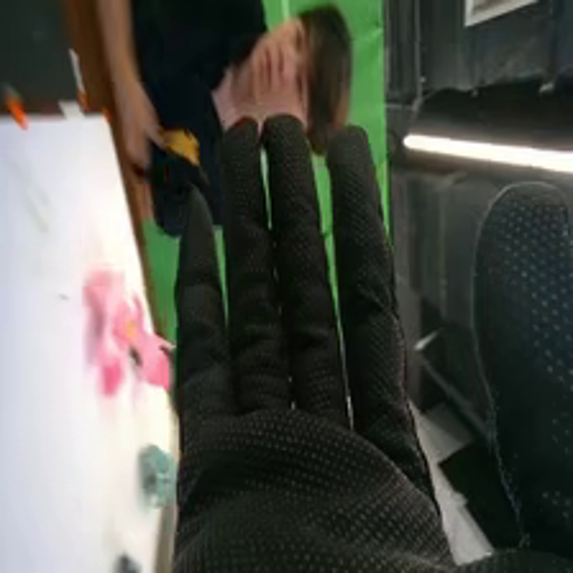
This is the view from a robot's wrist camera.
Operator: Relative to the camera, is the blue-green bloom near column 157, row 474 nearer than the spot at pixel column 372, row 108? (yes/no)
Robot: yes
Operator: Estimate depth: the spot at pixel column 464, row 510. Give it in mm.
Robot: 1948
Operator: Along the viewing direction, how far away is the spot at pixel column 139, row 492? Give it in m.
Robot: 0.332
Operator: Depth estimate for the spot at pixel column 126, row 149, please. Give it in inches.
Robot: 18.7
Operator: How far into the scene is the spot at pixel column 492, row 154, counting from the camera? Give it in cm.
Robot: 154.6
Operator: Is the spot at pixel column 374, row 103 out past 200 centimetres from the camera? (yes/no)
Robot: no
